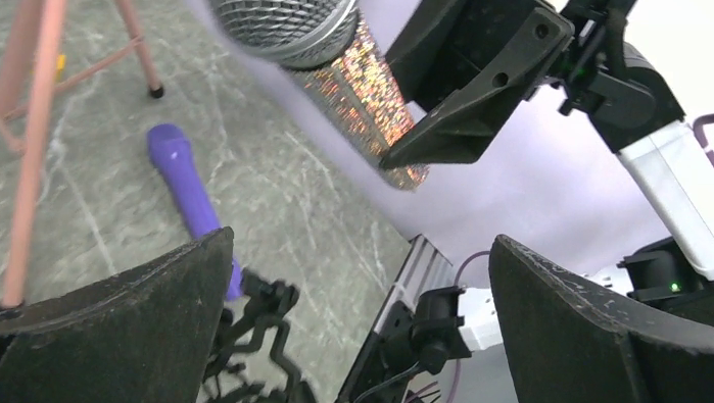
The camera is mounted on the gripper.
1. Say whether the surface at <264, 244> is located less than 30 centimeters from the camera that shot this. True or false?
False.
2. depth check: the surface at <193, 19> beyond the surface at <103, 29>? True or false?
True.
3. I want to know how far the surface at <148, 69> is from the camera.
54.9 centimeters.
4. How far is the surface at <611, 49> from me, looking through this camera?
30.3 centimeters.
5. distance the surface at <103, 29> and the surface at <66, 150>
23.1 centimeters.
6. Please compute the straight-line distance between the surface at <611, 49> and the surface at <534, 381>.
28.7 centimeters.
7. camera to the surface at <534, 381> distance pls
10.5 centimeters.
